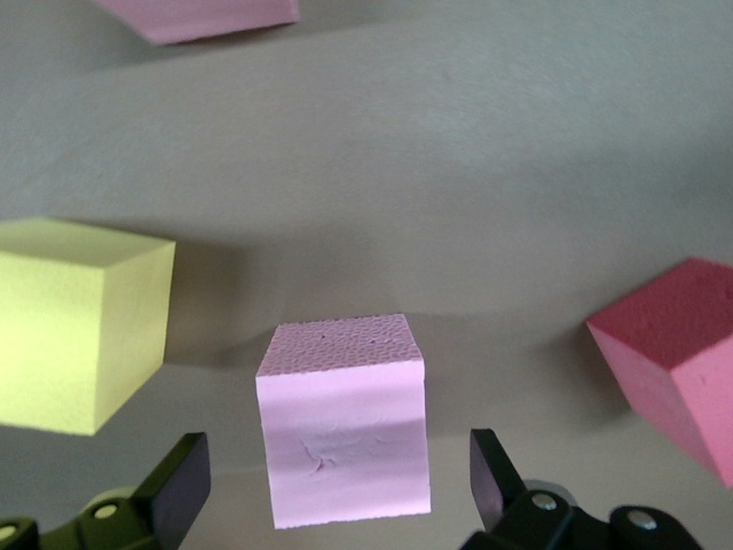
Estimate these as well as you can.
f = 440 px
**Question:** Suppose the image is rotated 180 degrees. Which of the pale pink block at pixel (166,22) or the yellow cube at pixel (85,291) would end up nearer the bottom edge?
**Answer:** the pale pink block

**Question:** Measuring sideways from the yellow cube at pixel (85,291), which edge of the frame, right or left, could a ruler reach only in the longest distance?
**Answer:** right

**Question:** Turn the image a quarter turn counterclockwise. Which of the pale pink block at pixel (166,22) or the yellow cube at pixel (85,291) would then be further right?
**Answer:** the yellow cube

